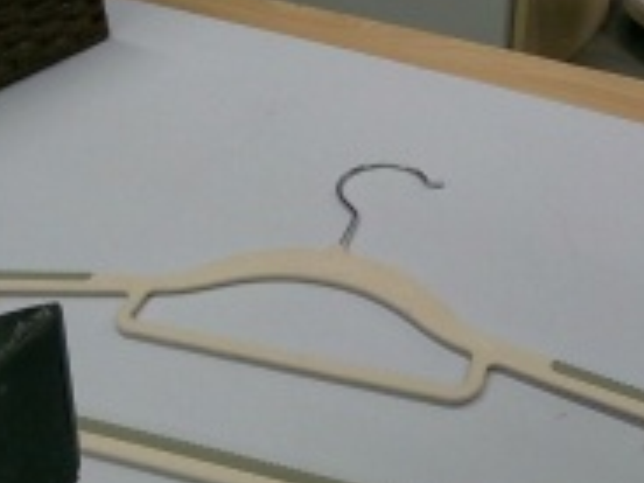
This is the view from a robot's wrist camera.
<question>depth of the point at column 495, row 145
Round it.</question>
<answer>42 cm</answer>
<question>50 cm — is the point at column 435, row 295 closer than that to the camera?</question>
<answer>yep</answer>
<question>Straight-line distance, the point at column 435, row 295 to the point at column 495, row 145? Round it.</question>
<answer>13 cm</answer>
